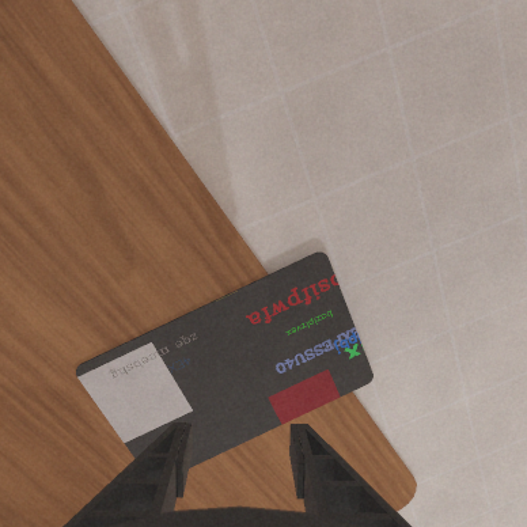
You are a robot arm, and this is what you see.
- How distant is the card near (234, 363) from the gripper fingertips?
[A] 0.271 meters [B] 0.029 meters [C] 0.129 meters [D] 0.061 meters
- B
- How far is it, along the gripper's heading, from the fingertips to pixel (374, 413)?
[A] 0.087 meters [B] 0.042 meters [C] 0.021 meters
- B
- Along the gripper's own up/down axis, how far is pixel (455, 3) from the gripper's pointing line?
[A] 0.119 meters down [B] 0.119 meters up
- B
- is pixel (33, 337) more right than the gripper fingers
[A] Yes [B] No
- B
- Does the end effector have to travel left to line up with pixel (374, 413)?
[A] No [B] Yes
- A
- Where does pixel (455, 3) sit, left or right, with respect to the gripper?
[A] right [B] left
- A
